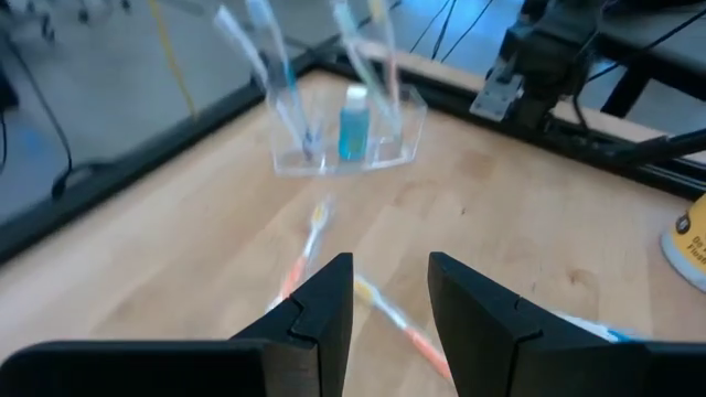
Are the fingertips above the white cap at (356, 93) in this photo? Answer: no
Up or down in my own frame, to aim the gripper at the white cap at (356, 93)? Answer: up
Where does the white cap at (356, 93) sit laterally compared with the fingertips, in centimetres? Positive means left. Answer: 1
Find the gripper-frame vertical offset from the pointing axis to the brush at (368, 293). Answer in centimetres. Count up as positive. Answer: -13
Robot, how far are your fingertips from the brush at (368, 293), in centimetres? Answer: 23
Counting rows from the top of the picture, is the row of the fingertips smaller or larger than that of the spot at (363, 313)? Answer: smaller
